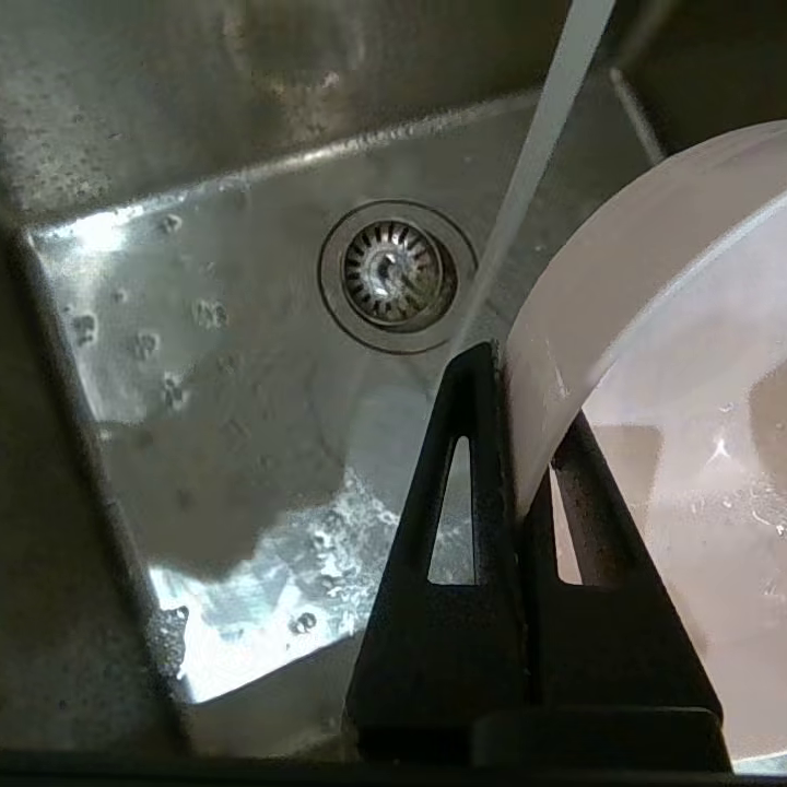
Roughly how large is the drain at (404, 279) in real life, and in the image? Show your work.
True span ≈ 10.7 cm
Edge pixels: (321, 249), (459, 299)
Apparent span = √((459 − 321)² + (299 − 249)²) = 147 px
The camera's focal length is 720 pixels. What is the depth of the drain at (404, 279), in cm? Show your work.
Depth = focal length × true span ÷ apparent span = 720 × 10.7 ÷ 147 = 52.4 cm
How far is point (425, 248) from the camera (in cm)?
53.0
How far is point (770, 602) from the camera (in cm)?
17.0
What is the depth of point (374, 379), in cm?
50.2
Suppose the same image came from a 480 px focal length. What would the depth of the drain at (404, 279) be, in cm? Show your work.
Depth = focal length × true span ÷ apparent span = 480 × 10.7 ÷ 147 = 34.9 cm
